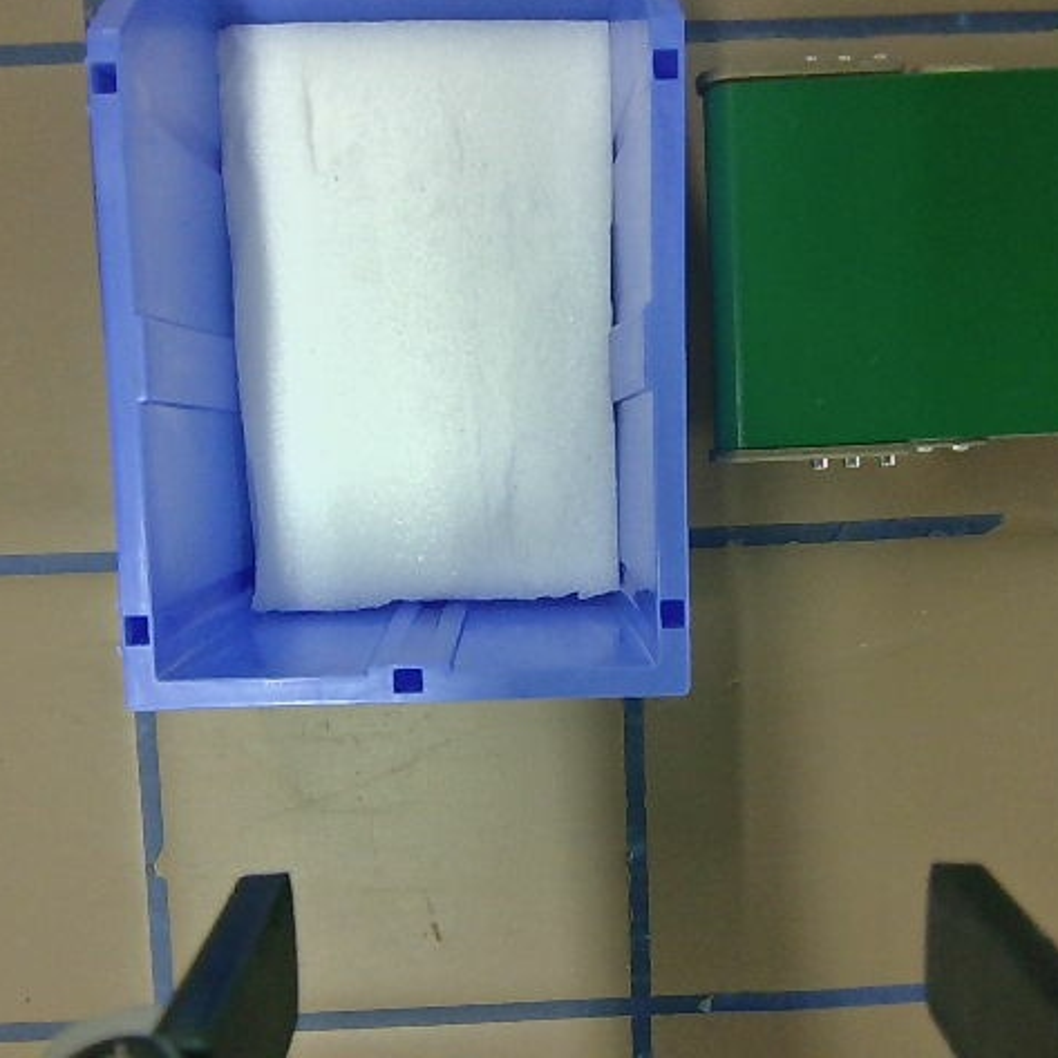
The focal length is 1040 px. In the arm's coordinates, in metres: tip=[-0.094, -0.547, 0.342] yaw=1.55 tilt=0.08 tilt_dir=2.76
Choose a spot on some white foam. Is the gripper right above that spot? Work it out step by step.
White foam: pixel (419, 164)
Where the gripper would land: (545, 654)
Offset right in the image ≈ -0.049 m
Offset up in the image ≈ 0.205 m
Image right, in the arm's axes = (cos(yaw), sin(yaw)) = (cos(1.55), sin(1.55)) = (0.021, 1.000)
Image up, in the arm's axes = (-sin(yaw), cos(yaw)) = (-1.000, 0.021)
Move = offset right × image right + offset up × image up = -0.049 × (0.021, 1.000) + 0.205 × (-1.000, 0.021) = (-0.206, -0.045) m
New position = tip + move = (-0.094, -0.547) + (-0.206, -0.045) = (-0.300, -0.592) m
Length of the move = √((-0.206)² + (-0.045)²) = 0.211 m
Lined up (within 0.02 m)? 0.211 ≥ 0.02, so no
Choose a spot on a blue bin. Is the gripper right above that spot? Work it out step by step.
Blue bin: pixel (200, 649)
Where the gripper would land: (545, 654)
Offset right in the image ≈ -0.134 m
Offset up in the image ≈ 0.000 m
Image right, in the arm's axes = (cos(yaw), sin(yaw)) = (cos(1.55), sin(1.55)) = (0.021, 1.000)
Image up, in the arm's axes = (-sin(yaw), cos(yaw)) = (-1.000, 0.021)
Move = offset right × image right + offset up × image up = -0.134 × (0.021, 1.000) + 0.000 × (-1.000, 0.021) = (-0.003, -0.134) m
New position = tip + move = (-0.094, -0.547) + (-0.003, -0.134) = (-0.097, -0.681) m
Length of the move = √((-0.003)² + (-0.134)²) = 0.134 m
Lined up (within 0.02 m)? 0.134 ≥ 0.02, so no
